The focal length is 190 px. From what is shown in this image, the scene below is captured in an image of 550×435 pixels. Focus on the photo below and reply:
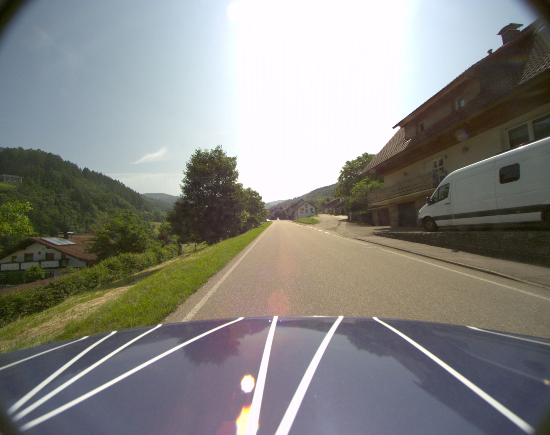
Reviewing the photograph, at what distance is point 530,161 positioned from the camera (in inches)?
218

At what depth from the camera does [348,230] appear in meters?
20.3

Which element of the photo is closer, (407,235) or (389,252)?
(389,252)

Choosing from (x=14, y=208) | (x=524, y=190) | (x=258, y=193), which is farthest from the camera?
(x=258, y=193)

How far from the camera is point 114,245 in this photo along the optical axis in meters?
26.8

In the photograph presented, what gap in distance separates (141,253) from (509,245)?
35.6m

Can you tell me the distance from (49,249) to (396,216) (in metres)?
44.0

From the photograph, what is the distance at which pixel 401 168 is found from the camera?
1543 centimetres

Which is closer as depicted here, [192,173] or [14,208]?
[14,208]

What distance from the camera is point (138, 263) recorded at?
2376 cm

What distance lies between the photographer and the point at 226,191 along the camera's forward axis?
1982 cm

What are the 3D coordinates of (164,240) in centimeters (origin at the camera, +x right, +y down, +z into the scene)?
(-3622, 672, 6270)

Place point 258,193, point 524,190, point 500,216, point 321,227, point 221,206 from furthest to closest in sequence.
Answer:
point 258,193
point 321,227
point 221,206
point 500,216
point 524,190

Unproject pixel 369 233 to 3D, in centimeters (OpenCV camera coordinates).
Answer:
(752, 113, 1552)

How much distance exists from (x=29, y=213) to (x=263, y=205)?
30.1m

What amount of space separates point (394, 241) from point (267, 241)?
809 cm

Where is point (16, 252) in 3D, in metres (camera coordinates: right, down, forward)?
(-35.17, 4.49, 26.16)

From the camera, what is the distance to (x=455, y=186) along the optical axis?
7.79 m

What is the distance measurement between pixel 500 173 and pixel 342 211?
5559cm

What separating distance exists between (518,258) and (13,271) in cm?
4579

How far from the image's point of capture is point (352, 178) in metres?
36.6

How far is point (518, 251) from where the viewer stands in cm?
551
